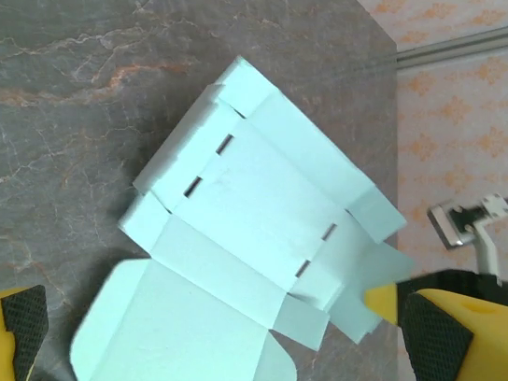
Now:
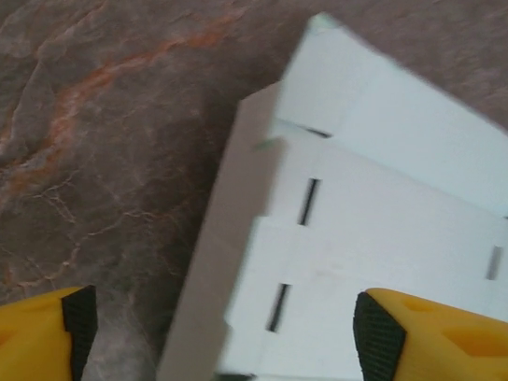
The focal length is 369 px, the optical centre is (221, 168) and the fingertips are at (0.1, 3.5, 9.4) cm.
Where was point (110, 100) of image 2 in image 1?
[134, 78]
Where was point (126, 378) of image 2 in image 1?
[112, 197]
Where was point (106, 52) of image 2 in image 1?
[137, 59]
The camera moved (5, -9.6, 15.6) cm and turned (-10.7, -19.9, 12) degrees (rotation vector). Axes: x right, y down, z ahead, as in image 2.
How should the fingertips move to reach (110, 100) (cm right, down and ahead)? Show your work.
In image 1: (134, 78)
Lens distortion: small
With the camera's turn undone = (134, 78) rotated by (10.7, 19.9, -12) degrees = (237, 12)
Disparity in x = 237 − 110 = 127 px
Pixels from centre = 237 − 221 = 16 px
Depth = (focal length × move right − pixels from centre × move ahead) ÷ disparity = (369 × 5 − 16 × 15.6) ÷ 127 = (1845 − 249.6) ÷ 127 = 1595.4 ÷ 127 = 12.6 cm
Right of the camera = (x − centre x) × depth ÷ focal length = (110 − 221) × 12.6 ÷ 369 = -3.8 cm
Down from the camera = (y − centre y) × depth ÷ focal length = (100 − 168) × 12.6 ÷ 369 = -2.3 cm
Offset = (right, down, depth) − fingertips = (-3.8, -2.3, 12.6) − (0.1, 3.5, 9.4) = (-3.9, -5.8, 3.2) cm
Would closing now pinch that exact spot? no
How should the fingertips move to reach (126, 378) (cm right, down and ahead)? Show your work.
In image 1: (112, 197)
Lens distortion: small
With the camera's turn undone = (112, 197) rotated by (10.7, 19.9, -12) degrees = (244, 136)
Disparity in y = 136 − 378 = -242 px
Pixels from centre = 136 − 168 = -32 px
Depth = (focal length × move down − pixels from centre × move ahead) ÷ disparity = (369 × (-9.6) − (-32) × 15.6) ÷ (-242) = (-3542.4 − (-499.2)) ÷ (-242) = -3043.2 ÷ (-242) = 12.6 cm
Right of the camera = (x − centre x) × depth ÷ focal length = (126 − 221) × 12.6 ÷ 369 = -3.2 cm
Down from the camera = (y − centre y) × depth ÷ focal length = (378 − 168) × 12.6 ÷ 369 = 7.2 cm
Offset = (right, down, depth) − fingertips = (-3.2, 7.2, 12.6) − (0.1, 3.5, 9.4) = (-3.3, 3.7, 3.2) cm
Would closing now pinch that exact spot? no
